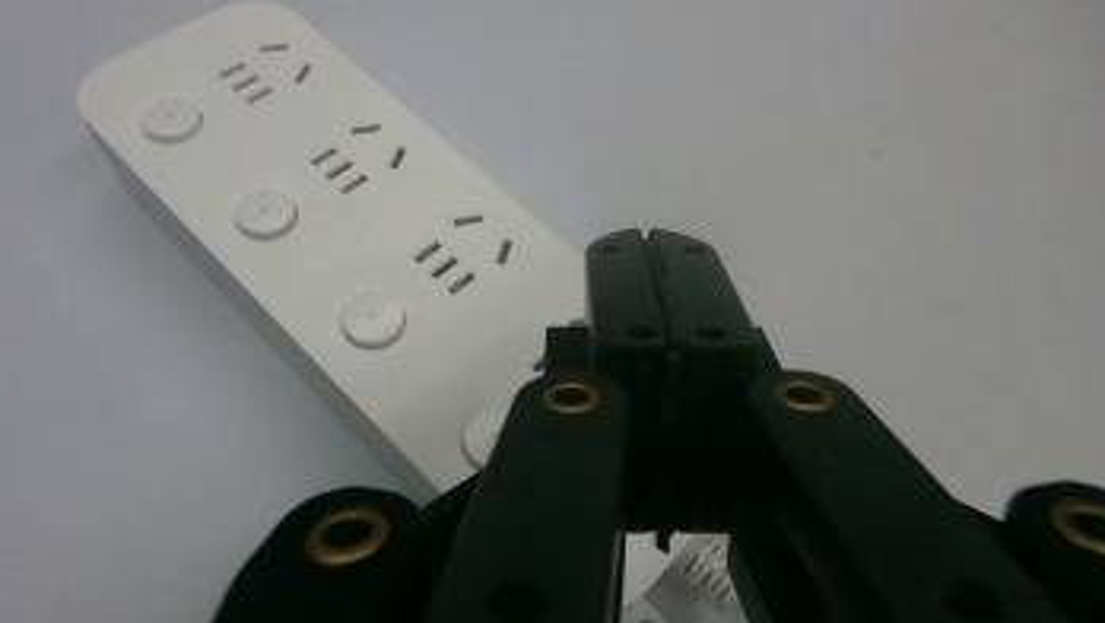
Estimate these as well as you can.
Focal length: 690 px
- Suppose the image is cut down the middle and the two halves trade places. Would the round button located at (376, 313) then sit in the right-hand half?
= yes
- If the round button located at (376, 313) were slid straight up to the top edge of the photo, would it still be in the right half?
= no
